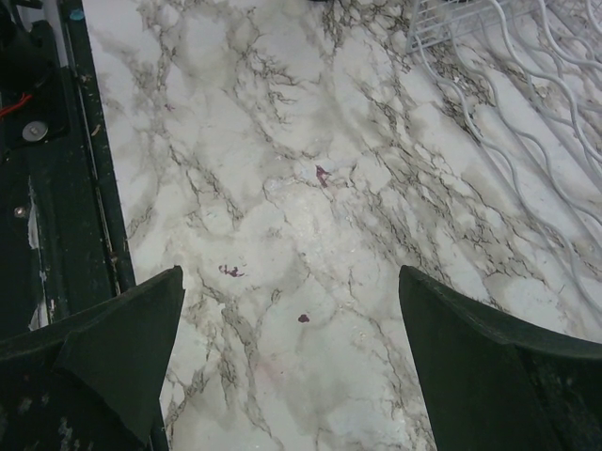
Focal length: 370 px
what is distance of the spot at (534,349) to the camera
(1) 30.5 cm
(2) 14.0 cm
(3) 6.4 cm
3
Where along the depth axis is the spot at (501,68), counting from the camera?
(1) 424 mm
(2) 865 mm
1
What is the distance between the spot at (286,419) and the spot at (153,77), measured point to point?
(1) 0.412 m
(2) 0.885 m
1
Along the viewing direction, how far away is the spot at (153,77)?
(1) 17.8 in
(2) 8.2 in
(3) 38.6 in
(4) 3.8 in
1
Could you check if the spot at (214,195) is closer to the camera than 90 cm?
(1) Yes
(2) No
1
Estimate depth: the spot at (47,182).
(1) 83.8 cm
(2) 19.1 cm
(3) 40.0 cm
3
